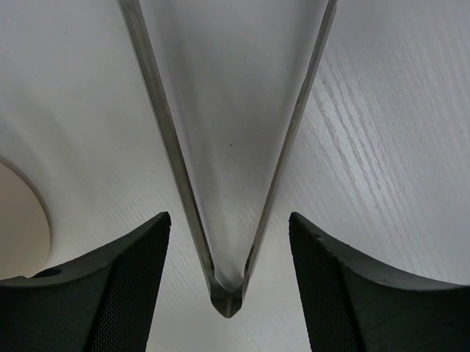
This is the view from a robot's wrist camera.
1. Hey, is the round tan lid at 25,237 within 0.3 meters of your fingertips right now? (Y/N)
Y
